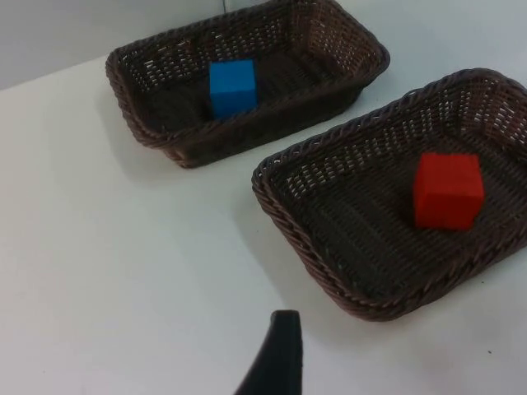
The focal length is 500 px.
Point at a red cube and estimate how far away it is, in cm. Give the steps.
Location: (449, 193)
Endpoints: (447, 229), (450, 155)
Size in pixels = sqrt((450 - 447)**2 + (229 - 155)**2) = 74 px
Physical size ~ 6.8 cm
Distance = focal length * physical size / size in pixels = 500 * 6.8 / 74 = 45.9 cm
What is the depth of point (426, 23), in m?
0.715
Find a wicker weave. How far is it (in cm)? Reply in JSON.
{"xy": [335, 191], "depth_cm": 51.0}
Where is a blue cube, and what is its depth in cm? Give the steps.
Location: (233, 81)
Endpoints: (210, 91), (255, 87)
Size in pixels = sqrt((255 - 210)**2 + (91 - 87)**2) = 45 px
Physical size ~ 4.9 cm
Distance = focal length * physical size / size in pixels = 500 * 4.9 / 45 = 54.4 cm
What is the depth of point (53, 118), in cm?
64.1
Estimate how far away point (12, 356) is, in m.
0.433
